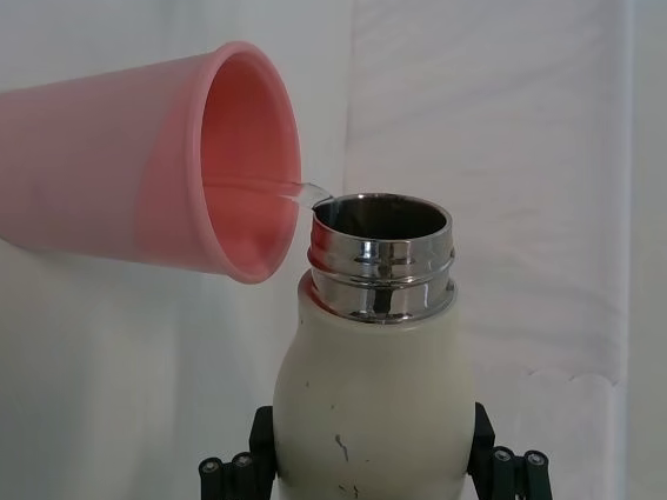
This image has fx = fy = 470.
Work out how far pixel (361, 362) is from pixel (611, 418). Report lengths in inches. 16.5
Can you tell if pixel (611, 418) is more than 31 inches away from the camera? nope
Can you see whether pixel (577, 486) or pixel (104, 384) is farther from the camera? pixel (577, 486)
